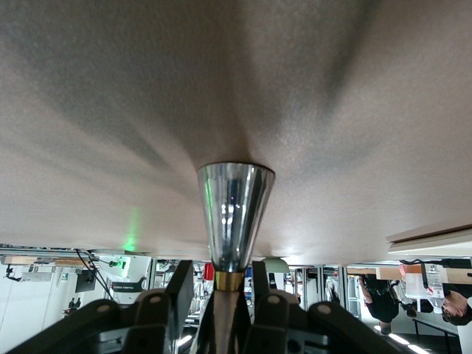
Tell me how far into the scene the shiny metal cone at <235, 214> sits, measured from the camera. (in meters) Maybe 0.135 m.
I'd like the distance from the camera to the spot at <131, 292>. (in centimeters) Roughly 108.8 cm.
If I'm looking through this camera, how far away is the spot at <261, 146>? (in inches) Estimated at 4.5 in.
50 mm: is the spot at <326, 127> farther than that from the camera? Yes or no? Yes
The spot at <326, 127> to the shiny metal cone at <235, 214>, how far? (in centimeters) Somewhere around 6.0 cm.
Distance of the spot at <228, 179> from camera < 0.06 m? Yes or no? No
